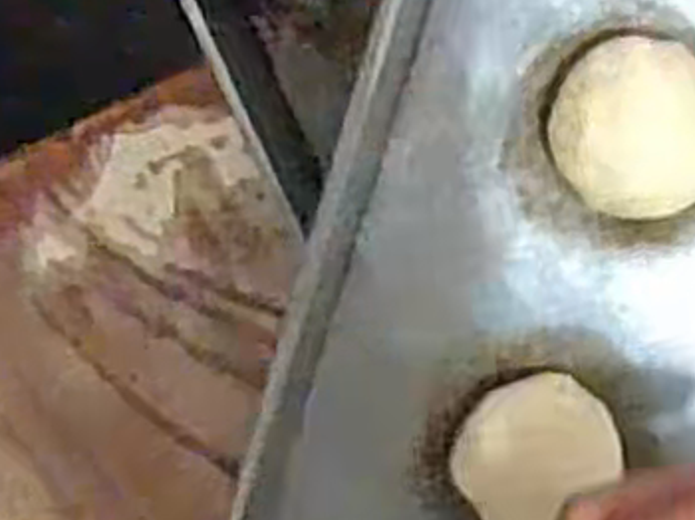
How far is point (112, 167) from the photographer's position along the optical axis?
0.53 m

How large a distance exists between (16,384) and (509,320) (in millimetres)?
201

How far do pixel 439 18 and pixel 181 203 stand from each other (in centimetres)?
13.7

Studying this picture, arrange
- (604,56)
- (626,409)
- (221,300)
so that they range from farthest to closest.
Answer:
(221,300)
(626,409)
(604,56)

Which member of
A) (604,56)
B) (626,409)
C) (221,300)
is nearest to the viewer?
(604,56)

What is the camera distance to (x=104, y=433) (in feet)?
1.79

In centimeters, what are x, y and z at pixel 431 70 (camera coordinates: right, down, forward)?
(2.8, -6.2, 44.9)

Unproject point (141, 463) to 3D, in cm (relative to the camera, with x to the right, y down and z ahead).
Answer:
(-7.8, 7.8, 54.4)

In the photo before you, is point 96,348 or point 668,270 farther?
point 96,348

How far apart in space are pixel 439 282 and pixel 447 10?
9.2cm

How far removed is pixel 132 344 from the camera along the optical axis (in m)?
0.54

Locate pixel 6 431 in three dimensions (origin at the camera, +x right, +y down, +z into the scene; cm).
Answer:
(-13.1, 6.6, 55.2)

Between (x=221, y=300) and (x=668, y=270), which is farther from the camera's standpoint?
(x=221, y=300)

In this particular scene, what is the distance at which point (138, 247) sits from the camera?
1.746 ft

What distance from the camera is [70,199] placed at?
1.741 ft

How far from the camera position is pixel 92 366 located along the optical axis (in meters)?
0.54

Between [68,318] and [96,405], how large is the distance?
0.116ft

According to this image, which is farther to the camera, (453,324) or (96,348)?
(96,348)

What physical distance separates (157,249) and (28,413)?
0.271 ft

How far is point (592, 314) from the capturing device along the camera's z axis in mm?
460

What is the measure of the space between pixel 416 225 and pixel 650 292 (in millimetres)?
83

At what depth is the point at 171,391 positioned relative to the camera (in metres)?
0.54

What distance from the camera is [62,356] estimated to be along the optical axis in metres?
0.54
